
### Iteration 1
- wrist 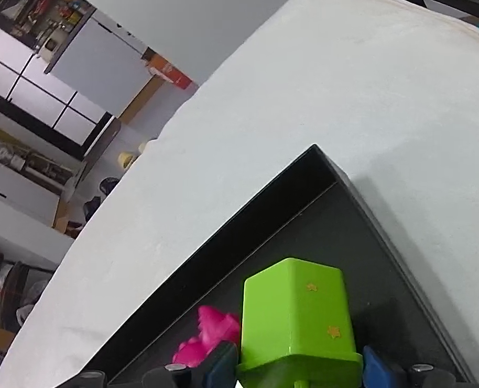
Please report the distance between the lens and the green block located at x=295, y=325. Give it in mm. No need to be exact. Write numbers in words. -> One hundred twenty-one millimetres
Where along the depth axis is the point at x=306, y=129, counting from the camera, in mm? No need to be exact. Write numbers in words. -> Three hundred fourteen millimetres
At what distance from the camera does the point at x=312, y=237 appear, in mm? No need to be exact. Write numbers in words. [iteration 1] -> Two hundred thirty-eight millimetres

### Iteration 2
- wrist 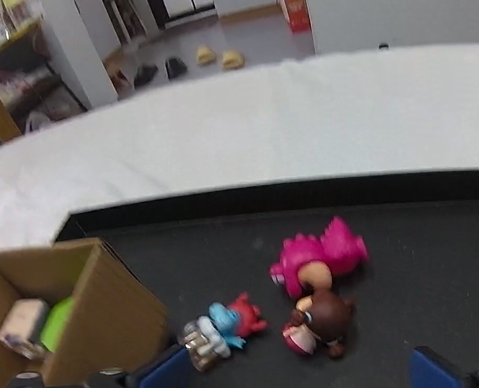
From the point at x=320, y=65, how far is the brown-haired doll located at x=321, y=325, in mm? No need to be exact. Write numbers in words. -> Four hundred forty-two millimetres
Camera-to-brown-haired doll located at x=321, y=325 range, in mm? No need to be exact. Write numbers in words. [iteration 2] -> Two hundred thirteen millimetres
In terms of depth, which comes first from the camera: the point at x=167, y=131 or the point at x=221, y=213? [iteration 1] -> The point at x=221, y=213
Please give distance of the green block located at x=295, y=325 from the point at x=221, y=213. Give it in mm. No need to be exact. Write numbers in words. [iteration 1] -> Two hundred thirty millimetres
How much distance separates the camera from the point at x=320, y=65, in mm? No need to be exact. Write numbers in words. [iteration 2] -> Five hundred fifty-six millimetres
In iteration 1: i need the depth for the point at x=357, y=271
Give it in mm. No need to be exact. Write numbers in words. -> Two hundred two millimetres
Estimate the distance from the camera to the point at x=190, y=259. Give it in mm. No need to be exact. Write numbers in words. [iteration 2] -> Three hundred twenty-nine millimetres
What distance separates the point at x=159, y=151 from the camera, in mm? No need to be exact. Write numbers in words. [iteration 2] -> Five hundred seventeen millimetres
